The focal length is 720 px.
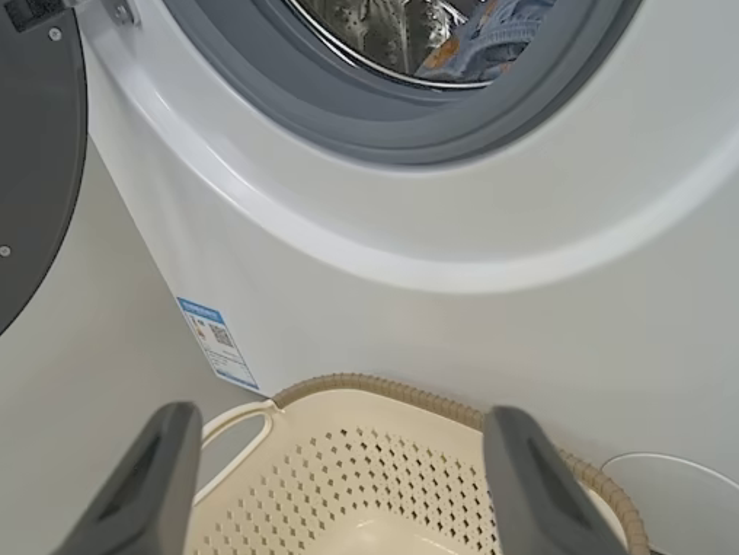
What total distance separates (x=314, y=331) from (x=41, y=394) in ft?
1.453

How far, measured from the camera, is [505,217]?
395 mm

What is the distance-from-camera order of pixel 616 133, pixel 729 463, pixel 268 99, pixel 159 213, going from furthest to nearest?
1. pixel 159 213
2. pixel 268 99
3. pixel 729 463
4. pixel 616 133

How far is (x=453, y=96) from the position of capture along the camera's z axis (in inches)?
15.76

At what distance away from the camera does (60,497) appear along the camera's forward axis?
67.0 centimetres

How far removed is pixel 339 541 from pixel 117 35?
41.8 centimetres

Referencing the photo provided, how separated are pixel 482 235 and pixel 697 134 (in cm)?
13.4

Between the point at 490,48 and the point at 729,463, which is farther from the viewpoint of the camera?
the point at 490,48

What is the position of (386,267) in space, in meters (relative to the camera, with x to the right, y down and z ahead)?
(0.011, -0.006, 0.465)

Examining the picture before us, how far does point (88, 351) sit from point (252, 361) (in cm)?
31.6

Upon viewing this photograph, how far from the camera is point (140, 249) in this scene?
3.383ft

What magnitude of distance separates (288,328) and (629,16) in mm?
358

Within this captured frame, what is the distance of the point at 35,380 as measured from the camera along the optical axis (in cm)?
83.9

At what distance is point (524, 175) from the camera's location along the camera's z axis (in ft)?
1.227

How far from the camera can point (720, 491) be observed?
403mm

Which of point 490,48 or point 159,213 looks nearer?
point 490,48

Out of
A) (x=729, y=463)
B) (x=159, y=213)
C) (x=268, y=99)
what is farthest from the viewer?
(x=159, y=213)

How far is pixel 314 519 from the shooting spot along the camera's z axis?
1.828ft

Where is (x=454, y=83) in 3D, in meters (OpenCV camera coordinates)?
(0.050, -0.114, 0.431)

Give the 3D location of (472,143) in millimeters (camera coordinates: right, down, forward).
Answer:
(53, -70, 381)

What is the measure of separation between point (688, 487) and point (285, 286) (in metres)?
0.297

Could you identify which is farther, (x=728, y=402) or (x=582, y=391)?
(x=582, y=391)

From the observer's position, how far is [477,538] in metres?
0.512
